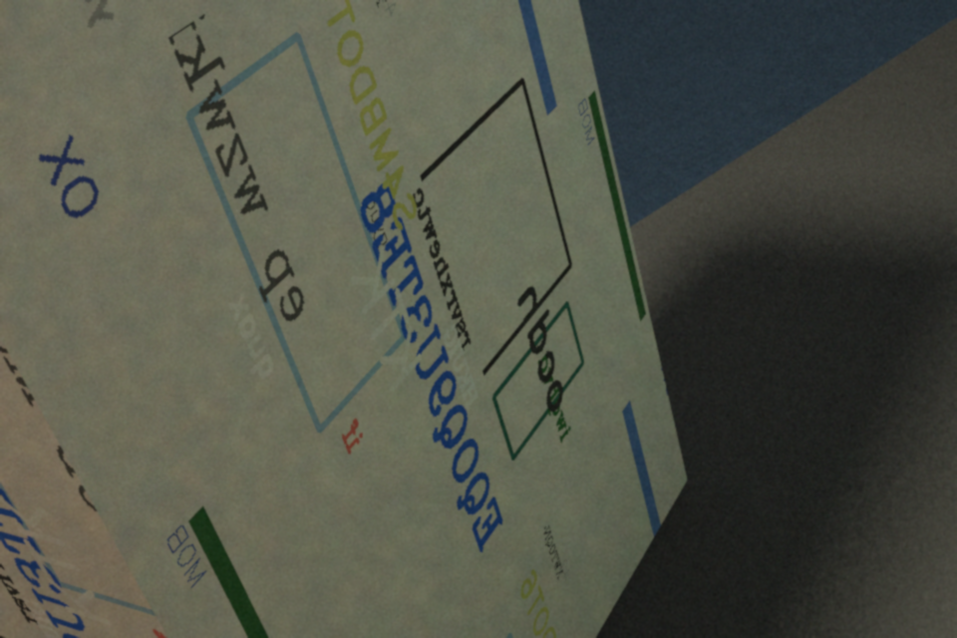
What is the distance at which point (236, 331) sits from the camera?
0.672 feet

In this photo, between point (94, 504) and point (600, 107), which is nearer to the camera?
point (94, 504)

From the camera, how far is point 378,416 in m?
0.238

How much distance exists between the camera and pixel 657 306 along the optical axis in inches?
17.39

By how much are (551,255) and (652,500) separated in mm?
91

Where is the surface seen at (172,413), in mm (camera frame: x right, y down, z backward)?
(-47, 14, -195)

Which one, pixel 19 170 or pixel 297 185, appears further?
pixel 297 185

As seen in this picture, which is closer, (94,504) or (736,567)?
(94,504)

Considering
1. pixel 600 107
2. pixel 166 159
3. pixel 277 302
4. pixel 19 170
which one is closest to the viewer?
pixel 19 170

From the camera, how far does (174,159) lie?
191 mm

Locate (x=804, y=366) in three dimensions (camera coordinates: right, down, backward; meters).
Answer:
(0.101, 0.015, -0.393)

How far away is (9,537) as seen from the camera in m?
0.206

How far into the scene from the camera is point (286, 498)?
219 millimetres

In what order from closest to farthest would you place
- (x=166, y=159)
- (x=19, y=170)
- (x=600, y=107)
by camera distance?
1. (x=19, y=170)
2. (x=166, y=159)
3. (x=600, y=107)

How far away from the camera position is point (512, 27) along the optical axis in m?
0.266

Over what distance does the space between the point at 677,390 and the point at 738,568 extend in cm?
8.1

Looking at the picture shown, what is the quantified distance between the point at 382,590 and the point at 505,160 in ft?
0.302

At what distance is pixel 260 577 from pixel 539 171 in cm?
11.2

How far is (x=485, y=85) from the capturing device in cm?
25.9

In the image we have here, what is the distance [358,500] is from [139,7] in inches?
3.87

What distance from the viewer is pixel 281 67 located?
8.20 inches

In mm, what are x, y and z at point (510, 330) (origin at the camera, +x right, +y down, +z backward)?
(7, 2, -275)

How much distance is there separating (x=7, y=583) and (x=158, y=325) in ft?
0.204
